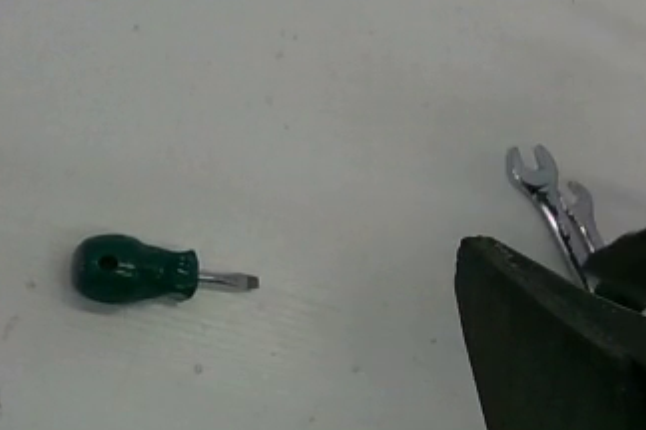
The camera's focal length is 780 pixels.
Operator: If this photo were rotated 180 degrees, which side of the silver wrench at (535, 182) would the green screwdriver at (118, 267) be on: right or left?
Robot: right
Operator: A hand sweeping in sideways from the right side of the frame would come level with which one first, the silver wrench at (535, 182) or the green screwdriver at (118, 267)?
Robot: the silver wrench
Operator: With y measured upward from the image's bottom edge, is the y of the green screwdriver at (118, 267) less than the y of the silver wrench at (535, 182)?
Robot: yes
